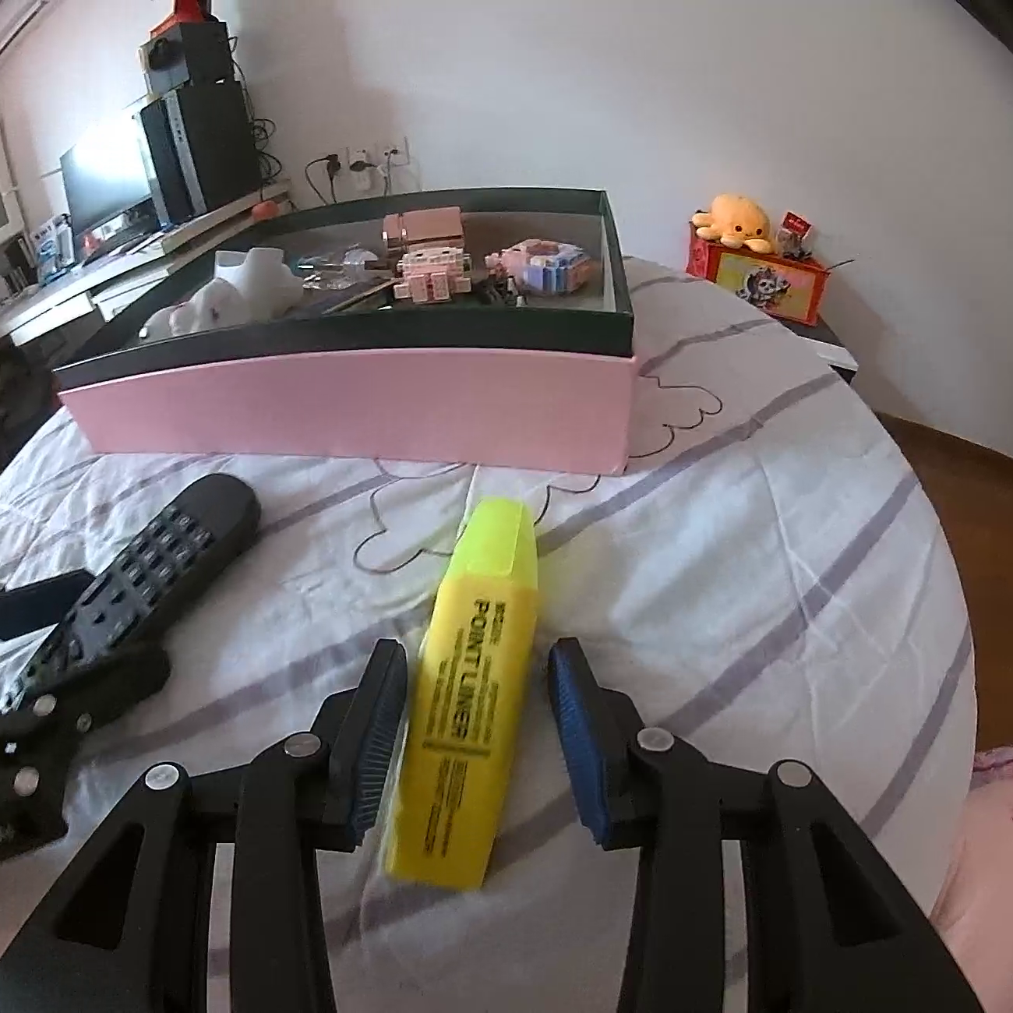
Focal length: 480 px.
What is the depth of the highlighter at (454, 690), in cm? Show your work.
True size: about 2.5 cm
Opposite edges: (413, 683), (524, 703)
Apparent size = sqrt((524 - 413)^2 + (703 - 683)^2) = 113 px
Depth = focal length * true size / apparent size = 480 * 2.5 / 113 = 10.6 cm
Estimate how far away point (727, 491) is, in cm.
14.7
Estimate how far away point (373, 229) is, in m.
0.308
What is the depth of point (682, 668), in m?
0.110
